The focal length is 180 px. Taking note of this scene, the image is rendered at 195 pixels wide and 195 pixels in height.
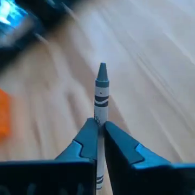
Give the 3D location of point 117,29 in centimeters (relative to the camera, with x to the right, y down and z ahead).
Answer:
(4.1, -13.8, 36.3)

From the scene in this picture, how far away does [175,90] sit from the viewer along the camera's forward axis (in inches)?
10.49

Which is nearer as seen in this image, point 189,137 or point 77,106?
point 189,137

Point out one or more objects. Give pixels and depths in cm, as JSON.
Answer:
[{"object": "grey crayon", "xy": [101, 89], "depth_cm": 9.6}]

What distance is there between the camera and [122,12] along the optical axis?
0.37 metres

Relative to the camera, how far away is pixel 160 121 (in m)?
0.26

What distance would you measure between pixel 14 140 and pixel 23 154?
50mm

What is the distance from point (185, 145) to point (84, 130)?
19.7cm

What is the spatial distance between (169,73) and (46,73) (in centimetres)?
27.7

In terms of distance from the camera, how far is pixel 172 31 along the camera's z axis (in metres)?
0.30

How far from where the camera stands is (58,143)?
33.4cm

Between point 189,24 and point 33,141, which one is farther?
point 33,141

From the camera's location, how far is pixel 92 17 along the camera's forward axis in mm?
414

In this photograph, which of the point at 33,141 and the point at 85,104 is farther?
the point at 33,141

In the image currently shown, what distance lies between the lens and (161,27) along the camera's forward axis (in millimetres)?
315

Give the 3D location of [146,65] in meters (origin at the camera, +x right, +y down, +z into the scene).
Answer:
(0.082, -0.055, 0.304)

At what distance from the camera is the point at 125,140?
7.9cm

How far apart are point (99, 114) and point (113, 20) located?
328mm
